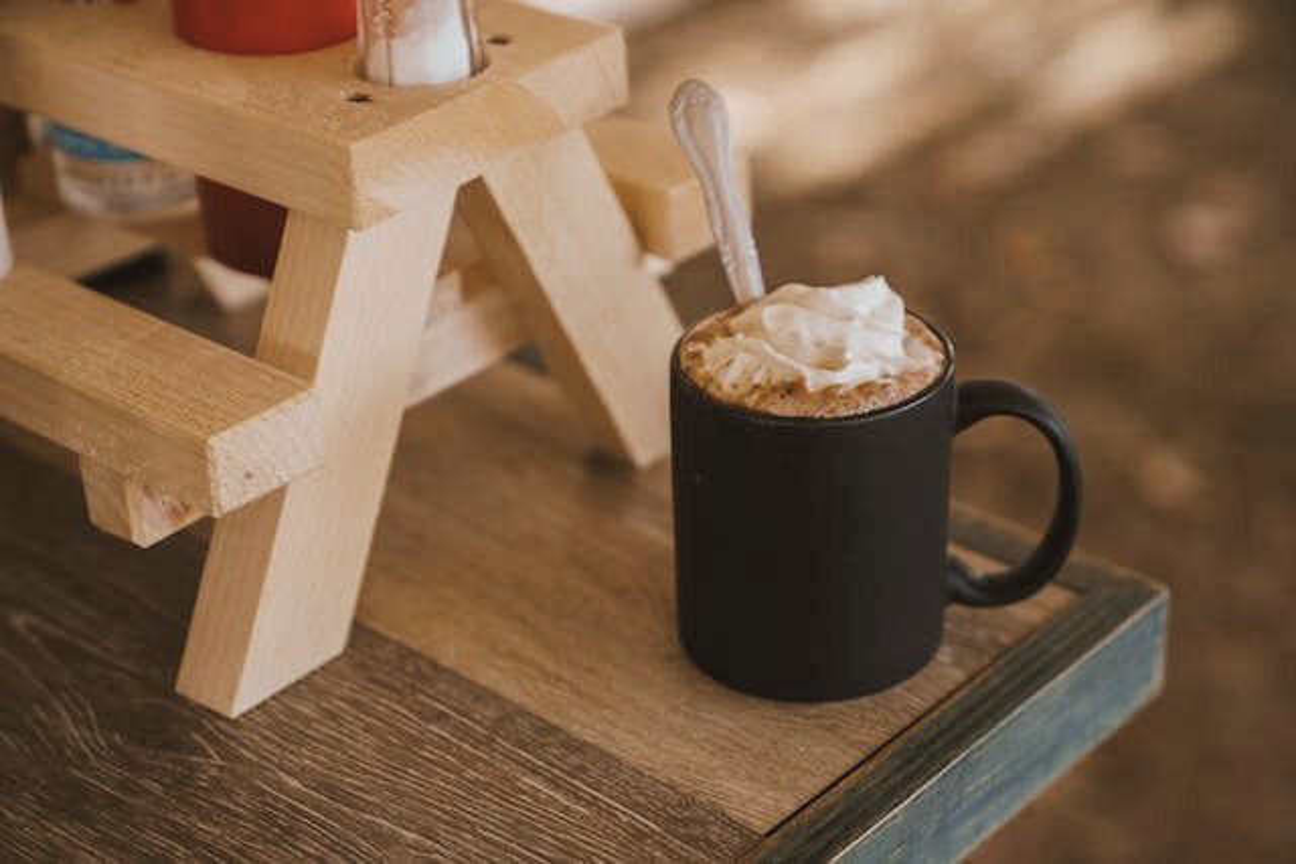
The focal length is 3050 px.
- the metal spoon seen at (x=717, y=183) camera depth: 0.917 m
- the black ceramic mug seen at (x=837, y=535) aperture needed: 0.120 m
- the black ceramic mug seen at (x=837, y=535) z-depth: 0.875 m
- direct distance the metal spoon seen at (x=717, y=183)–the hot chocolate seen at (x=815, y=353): 0.072 m
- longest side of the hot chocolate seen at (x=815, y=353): 0.076 m
